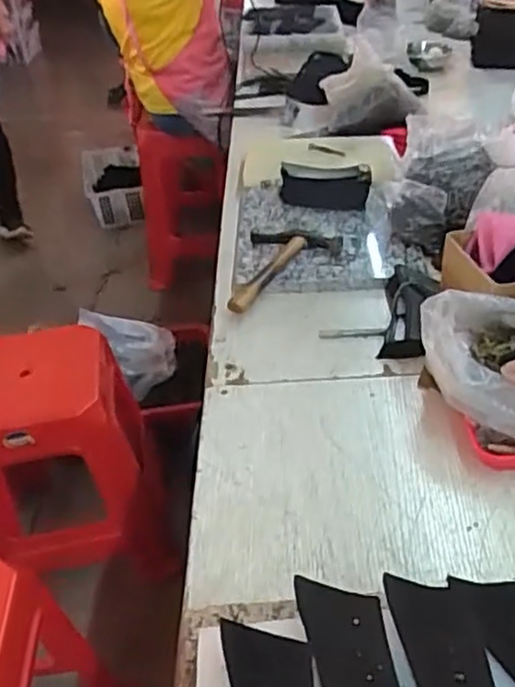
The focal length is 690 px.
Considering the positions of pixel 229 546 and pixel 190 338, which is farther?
pixel 190 338

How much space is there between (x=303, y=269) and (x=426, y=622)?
26.75 inches

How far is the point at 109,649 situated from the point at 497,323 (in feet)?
3.630

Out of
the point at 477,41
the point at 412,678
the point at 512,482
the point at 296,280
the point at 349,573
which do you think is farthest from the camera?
the point at 477,41

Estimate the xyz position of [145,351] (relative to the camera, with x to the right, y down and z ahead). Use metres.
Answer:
(-0.306, 0.027, 1.962)

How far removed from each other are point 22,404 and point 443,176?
0.882m

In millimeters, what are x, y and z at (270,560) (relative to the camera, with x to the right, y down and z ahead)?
(13, 221, 690)

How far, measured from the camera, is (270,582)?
66.1 centimetres

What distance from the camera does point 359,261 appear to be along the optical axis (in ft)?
3.631

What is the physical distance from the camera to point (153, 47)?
2168 millimetres

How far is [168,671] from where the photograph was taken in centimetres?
143.7

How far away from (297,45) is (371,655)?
1.919 metres

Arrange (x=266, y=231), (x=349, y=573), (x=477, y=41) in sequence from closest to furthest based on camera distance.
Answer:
(x=349, y=573), (x=266, y=231), (x=477, y=41)

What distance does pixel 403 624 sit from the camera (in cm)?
52.2

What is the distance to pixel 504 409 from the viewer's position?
0.718 m

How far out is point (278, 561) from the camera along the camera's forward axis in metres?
0.689

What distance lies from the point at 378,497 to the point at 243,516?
149 millimetres

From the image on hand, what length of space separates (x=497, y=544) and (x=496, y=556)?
0.62 inches

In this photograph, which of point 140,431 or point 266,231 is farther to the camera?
point 140,431

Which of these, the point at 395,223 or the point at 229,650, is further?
the point at 395,223

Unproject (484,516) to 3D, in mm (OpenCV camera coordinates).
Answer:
(241, 184, 704)

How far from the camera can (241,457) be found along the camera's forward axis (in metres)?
0.801

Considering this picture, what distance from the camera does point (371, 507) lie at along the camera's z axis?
2.375ft
